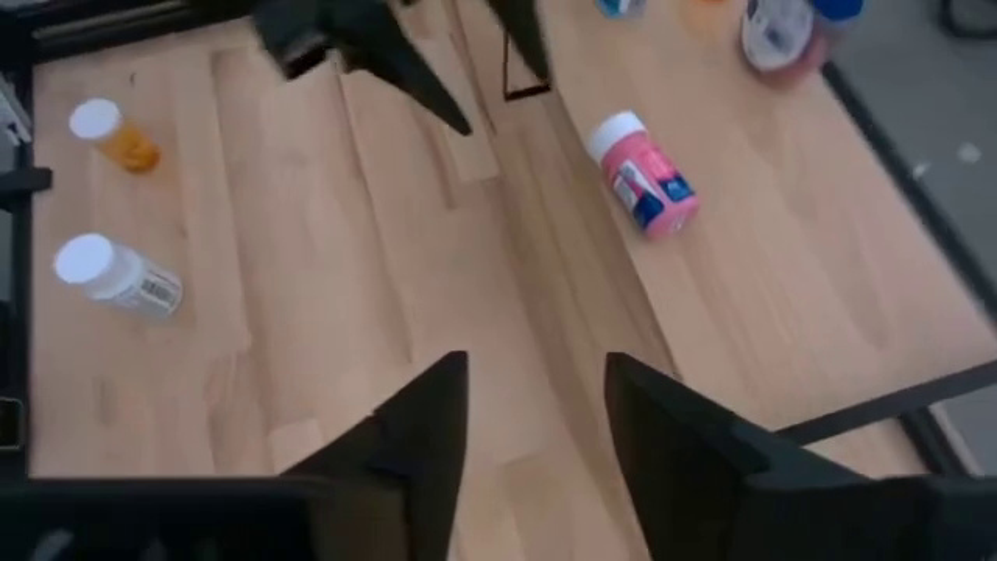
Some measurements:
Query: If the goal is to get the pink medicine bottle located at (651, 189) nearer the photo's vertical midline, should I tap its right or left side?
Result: right
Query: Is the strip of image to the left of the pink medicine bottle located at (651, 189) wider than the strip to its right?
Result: yes
